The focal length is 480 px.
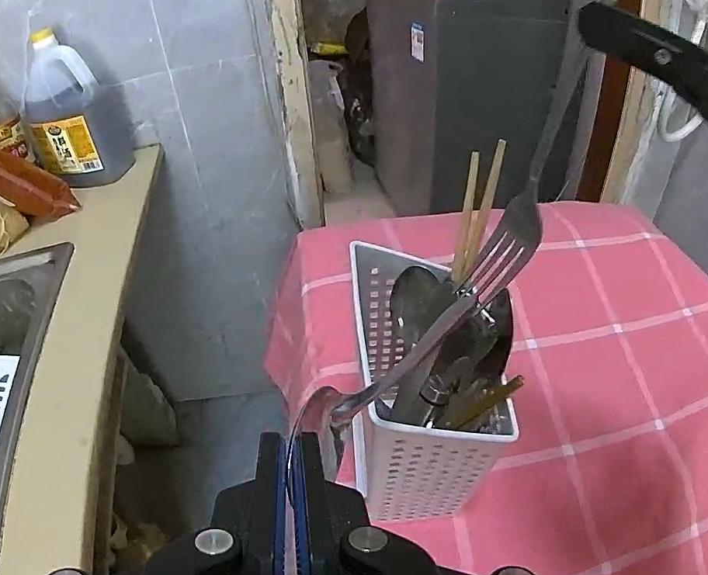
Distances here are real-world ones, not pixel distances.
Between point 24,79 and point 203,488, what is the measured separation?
974mm

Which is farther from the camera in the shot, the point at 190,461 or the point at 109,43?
the point at 190,461

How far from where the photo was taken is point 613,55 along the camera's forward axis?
5.34 inches

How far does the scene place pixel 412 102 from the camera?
4.201ft

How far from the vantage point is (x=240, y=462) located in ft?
3.634

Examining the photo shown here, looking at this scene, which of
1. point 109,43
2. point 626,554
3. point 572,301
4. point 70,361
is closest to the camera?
point 626,554

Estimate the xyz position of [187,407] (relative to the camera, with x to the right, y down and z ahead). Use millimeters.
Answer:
(-448, 326, 1214)

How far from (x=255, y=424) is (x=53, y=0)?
105.5 centimetres

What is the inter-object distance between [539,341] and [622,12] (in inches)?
13.39

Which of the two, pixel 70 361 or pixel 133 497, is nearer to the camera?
pixel 70 361

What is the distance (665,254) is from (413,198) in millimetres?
1046

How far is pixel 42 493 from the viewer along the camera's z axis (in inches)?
12.15

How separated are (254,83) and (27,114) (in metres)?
0.350

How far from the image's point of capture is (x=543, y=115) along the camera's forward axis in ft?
4.056

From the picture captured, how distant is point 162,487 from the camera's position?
104.9cm

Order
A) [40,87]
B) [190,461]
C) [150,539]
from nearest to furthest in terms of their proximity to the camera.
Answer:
[40,87] → [150,539] → [190,461]

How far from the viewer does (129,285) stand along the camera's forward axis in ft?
1.635

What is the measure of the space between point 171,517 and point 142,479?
0.138 meters

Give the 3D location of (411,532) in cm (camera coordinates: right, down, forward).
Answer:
(4.6, 17.4, 31.1)

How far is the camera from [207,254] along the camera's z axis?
0.890 metres

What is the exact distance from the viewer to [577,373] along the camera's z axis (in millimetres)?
401

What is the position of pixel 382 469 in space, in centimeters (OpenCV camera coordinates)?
(1.6, 9.3, 23.3)

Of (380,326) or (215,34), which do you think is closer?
(380,326)
